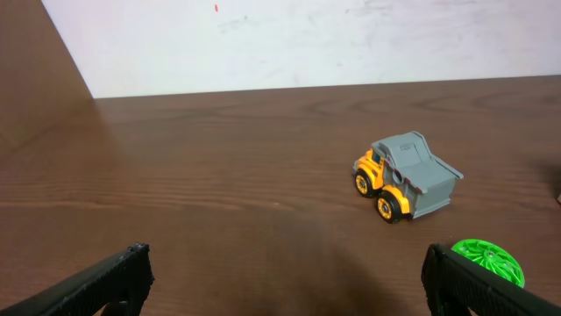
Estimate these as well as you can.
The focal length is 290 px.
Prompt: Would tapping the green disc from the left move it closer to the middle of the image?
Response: No.

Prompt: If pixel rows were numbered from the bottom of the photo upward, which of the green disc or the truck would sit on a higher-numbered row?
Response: The truck.

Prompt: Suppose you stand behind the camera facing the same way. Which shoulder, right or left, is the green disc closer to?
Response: Right.

